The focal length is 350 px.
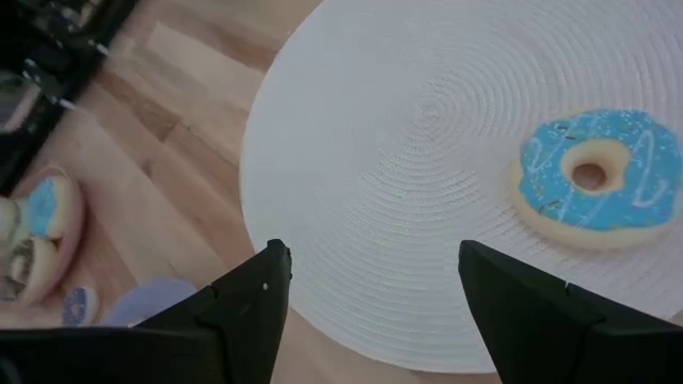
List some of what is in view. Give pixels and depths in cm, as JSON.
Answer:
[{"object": "blue-iced donut", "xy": [598, 175], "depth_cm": 19.9}]

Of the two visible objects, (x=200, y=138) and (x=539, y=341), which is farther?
(x=200, y=138)

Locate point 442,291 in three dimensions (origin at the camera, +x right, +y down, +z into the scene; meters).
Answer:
(0.065, 0.065, 0.229)

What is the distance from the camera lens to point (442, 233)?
0.240 meters

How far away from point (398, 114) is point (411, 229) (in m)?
0.095

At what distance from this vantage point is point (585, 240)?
18.5 cm

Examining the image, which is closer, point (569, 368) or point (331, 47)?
point (569, 368)

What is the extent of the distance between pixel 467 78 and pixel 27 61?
0.654 m

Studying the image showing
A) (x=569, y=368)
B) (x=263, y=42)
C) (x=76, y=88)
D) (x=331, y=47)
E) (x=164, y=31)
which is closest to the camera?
(x=569, y=368)

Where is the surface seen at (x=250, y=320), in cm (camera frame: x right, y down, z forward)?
(-1.9, 2.7, 7.2)

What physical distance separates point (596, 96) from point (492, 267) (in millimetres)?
198

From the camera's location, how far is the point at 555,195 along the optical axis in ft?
0.619

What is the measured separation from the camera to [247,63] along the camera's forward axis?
1.294 feet

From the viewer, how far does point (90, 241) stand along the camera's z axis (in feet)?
1.436

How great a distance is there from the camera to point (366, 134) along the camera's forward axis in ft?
0.955

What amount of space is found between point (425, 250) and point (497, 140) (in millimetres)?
91

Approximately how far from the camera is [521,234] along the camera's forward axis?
21.7cm

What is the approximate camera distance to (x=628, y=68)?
0.708 ft
